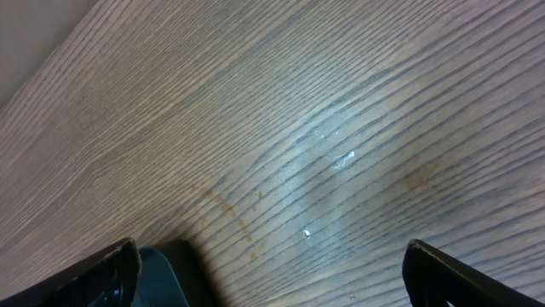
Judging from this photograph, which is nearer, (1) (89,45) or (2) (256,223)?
(2) (256,223)

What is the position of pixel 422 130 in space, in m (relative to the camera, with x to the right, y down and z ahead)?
(0.116, -0.017, 0.209)

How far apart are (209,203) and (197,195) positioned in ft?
0.047

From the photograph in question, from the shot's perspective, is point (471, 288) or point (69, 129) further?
point (69, 129)

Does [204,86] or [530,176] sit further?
[204,86]

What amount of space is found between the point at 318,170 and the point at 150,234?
195mm

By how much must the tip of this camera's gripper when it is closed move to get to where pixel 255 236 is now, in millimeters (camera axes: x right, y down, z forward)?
(-13, 43, 161)

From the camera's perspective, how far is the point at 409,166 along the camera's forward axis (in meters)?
0.213

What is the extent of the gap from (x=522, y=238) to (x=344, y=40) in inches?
7.62

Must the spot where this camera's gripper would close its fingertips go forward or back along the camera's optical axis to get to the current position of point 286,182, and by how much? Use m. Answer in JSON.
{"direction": "forward", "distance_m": 0.151}

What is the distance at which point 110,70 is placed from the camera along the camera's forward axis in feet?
1.012

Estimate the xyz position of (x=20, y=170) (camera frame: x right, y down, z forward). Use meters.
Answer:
(-0.333, 0.025, 0.364)

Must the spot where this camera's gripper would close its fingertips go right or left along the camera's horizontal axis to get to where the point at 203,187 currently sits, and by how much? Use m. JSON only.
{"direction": "left", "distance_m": 0.066}

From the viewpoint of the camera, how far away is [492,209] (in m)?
0.196

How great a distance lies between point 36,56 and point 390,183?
1.409 feet

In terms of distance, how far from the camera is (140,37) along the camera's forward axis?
0.294m

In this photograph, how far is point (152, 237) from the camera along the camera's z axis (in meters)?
0.295

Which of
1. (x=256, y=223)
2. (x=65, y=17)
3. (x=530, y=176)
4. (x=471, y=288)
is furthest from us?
(x=65, y=17)

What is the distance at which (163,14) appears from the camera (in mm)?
284

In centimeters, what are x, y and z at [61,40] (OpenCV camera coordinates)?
(-25.3, -13.5, 33.2)

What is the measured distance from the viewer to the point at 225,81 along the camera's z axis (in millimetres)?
263

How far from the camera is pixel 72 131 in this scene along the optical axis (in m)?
0.330

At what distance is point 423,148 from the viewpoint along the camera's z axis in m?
0.209

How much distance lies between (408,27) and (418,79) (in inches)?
1.62

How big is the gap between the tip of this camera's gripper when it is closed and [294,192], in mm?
150

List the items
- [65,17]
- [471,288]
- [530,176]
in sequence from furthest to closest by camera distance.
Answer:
[65,17], [530,176], [471,288]

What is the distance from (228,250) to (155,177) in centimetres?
10.9
